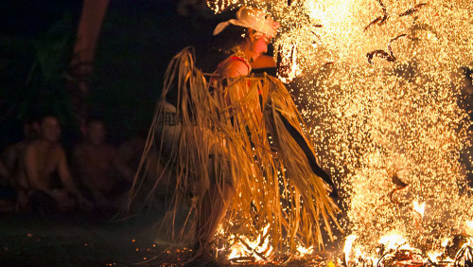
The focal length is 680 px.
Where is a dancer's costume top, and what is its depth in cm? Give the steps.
Position in the image: (240, 154)
Edges: (165, 86), (329, 234)
Apparent size = sqrt((329 - 165)^2 + (234 - 86)^2) = 221 px
True size: about 118.1 cm
Distance = focal length * true size / apparent size = 680 * 118.1 / 221 = 363.4 cm
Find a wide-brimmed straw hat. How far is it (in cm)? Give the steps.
Position in the image: (251, 21)
Edges: (219, 23), (273, 22)
Apparent size = sqrt((273 - 219)^2 + (23 - 22)^2) = 54 px
True size: about 30.0 cm
Distance = focal length * true size / apparent size = 680 * 30.0 / 54 = 377.8 cm
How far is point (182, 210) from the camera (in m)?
3.679
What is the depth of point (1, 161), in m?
3.446
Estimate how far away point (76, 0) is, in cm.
354.4
